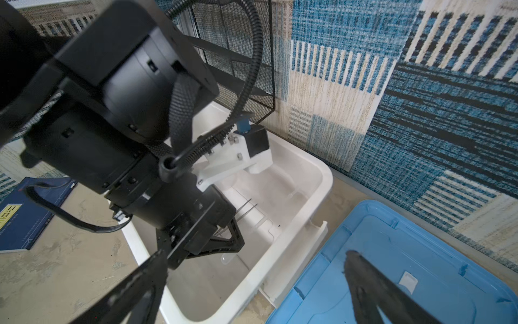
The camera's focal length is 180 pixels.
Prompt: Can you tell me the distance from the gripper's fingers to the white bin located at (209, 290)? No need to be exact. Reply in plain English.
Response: From the fingertips, the distance to the white bin located at (209, 290) comes to 28cm.

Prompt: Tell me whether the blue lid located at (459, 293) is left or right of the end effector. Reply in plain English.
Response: Horizontally, the blue lid located at (459, 293) is offset from the gripper to the right.

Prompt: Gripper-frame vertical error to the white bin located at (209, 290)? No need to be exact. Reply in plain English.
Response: For the arm to point straight at the white bin located at (209, 290), its up/down shift in the end effector's frame is 24cm down.

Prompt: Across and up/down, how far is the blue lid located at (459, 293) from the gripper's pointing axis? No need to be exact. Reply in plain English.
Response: Aligning the claw with the blue lid located at (459, 293) in the gripper's frame takes 32cm right and 21cm down.

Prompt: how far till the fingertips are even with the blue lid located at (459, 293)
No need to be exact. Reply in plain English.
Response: Only counting the approach direction, the blue lid located at (459, 293) is forward of the fingertip plane by 10cm.

